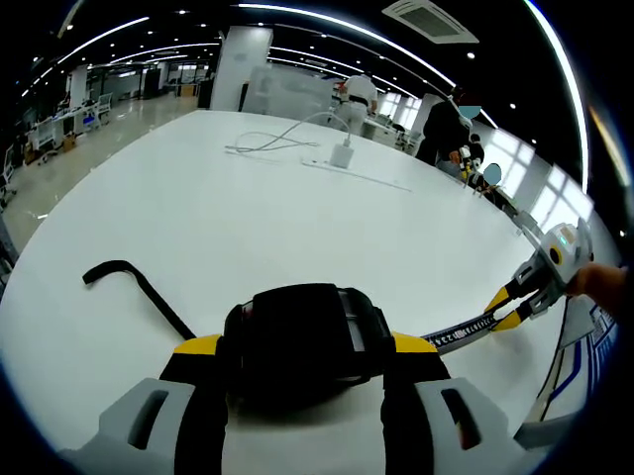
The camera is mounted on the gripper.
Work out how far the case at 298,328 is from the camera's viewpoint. approx. 74 mm
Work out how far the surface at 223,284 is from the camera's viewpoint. approx. 166 mm
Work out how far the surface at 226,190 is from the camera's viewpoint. approx. 275 mm
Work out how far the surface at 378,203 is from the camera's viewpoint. approx. 380 mm
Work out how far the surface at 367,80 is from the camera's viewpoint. approx. 1975 mm
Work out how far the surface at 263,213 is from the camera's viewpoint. approx. 256 mm
